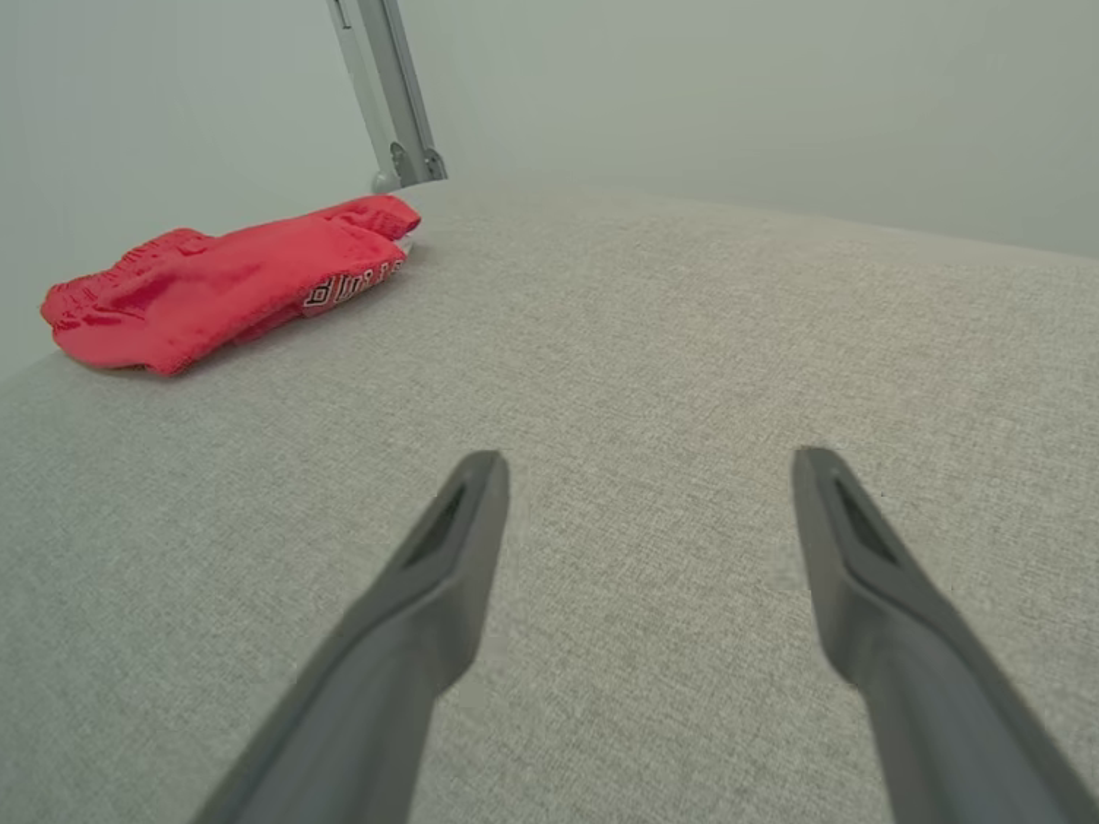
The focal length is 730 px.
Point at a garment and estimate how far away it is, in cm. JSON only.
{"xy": [198, 292], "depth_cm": 39.5}
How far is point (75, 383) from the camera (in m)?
0.405
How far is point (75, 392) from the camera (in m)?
0.396
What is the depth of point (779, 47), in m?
0.748
